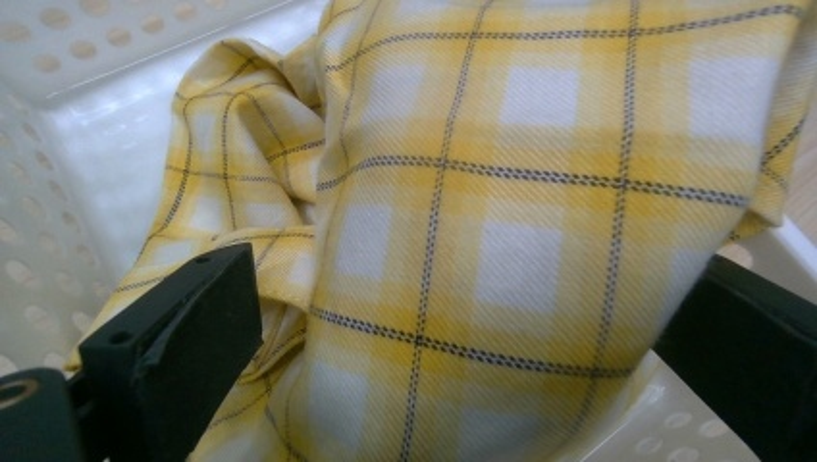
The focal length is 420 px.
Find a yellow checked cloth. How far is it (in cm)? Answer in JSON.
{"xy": [486, 172], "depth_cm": 7.3}
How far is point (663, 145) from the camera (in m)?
0.067
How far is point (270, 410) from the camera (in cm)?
9.2
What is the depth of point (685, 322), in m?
0.078
